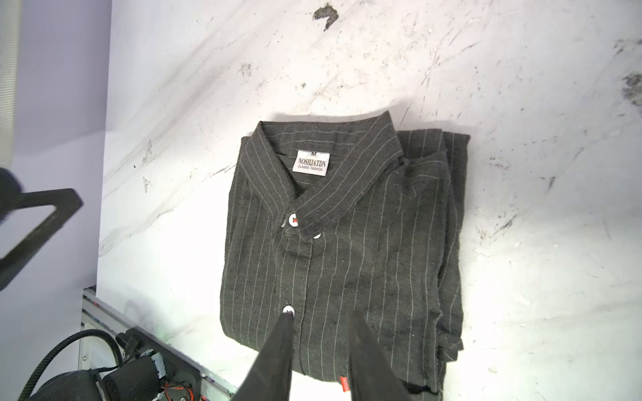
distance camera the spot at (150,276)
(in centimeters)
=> Roughly 39.3 centimeters from the viewpoint.
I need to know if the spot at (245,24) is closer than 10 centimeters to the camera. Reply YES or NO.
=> NO.
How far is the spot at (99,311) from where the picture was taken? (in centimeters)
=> Estimated at 47.3 centimeters.
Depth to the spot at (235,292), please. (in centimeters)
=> Close to 23.9 centimeters.
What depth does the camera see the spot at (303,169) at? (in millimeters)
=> Estimated at 212 millimeters.
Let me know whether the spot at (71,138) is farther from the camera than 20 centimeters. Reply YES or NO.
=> YES.
